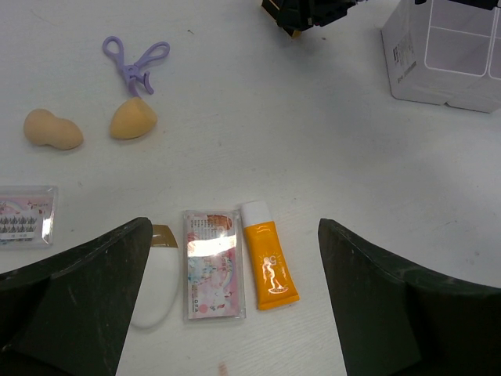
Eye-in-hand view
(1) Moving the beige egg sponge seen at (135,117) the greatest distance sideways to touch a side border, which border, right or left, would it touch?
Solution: right
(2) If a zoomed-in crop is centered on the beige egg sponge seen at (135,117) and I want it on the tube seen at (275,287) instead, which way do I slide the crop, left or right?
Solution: right
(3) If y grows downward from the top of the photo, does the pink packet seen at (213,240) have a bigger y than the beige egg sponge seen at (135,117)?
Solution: yes
